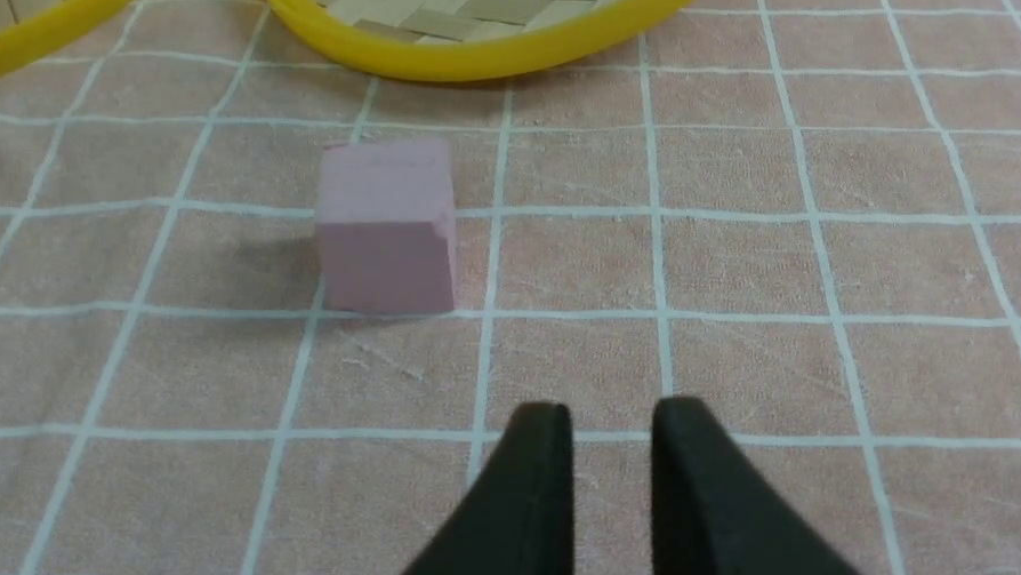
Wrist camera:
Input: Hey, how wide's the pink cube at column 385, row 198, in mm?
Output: 36mm.
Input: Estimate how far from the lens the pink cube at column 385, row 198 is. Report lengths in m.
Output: 0.273m.
